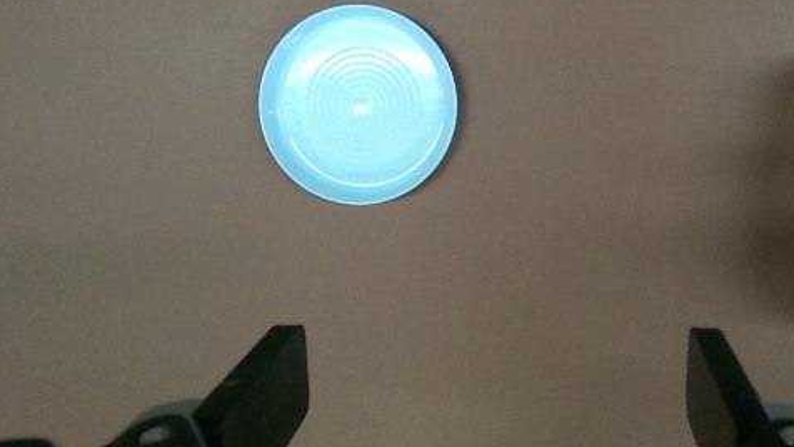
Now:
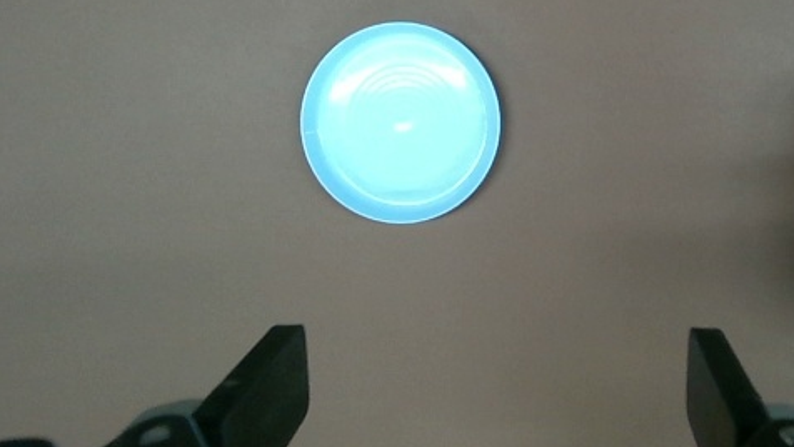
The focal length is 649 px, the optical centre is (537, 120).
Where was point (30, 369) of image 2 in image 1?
out of view
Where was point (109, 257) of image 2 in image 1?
[68, 233]
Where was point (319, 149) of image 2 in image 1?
[278, 129]
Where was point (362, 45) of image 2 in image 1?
[322, 27]
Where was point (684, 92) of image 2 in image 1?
[642, 80]
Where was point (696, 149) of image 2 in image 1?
[652, 137]
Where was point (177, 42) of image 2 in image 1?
[138, 20]
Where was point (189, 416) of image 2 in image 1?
on the gripper
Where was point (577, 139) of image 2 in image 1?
[535, 124]
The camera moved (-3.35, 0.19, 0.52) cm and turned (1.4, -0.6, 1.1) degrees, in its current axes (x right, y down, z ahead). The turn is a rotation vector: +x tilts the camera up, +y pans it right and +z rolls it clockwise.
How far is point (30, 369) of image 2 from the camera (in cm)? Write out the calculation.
Match in image 1: out of view, so can't triangulate
Depth by eye ≈ 62.7 cm
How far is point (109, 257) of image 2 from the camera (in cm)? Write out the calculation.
Match in image 1: (68, 233)
Lens distortion: small
Corrected for the turn = (68, 233) rotated by (-1.4, 0.6, -1.1) degrees = (78, 257)
Shift in x = 78 - 109 = -31 px
Pixels from centre = 78 - 537 = -459 px
Depth = (focal length · move right - pixels from centre · move ahead) / shift = (649 · (-3.35) - (-459) · 0.52) / (-31) = (-2174.15 - (-238.68)) / (-31) = -1935.47 / (-31) = 62.4 cm
